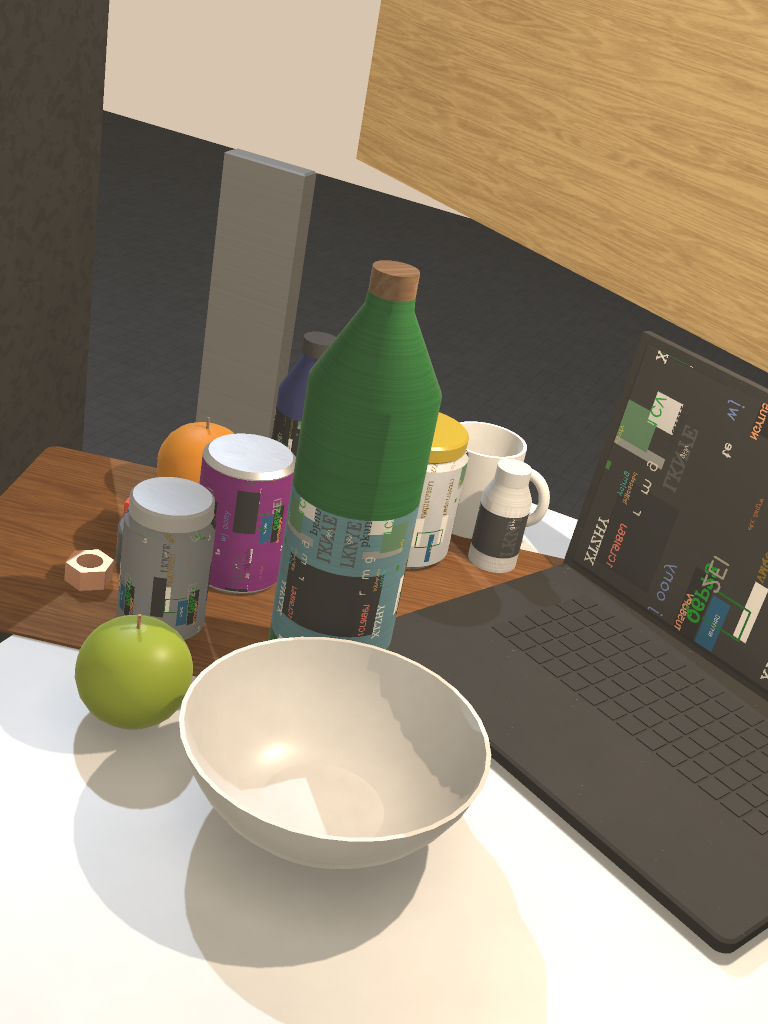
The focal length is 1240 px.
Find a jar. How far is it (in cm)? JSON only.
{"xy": [167, 553], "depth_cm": 86.5}
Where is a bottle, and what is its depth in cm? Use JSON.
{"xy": [502, 518], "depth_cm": 105.9}
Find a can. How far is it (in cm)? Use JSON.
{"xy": [247, 509], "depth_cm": 94.4}
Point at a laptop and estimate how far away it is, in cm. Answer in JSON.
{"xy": [643, 649], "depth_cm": 99.3}
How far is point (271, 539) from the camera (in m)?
0.968
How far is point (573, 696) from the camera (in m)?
0.921
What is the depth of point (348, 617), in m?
0.840
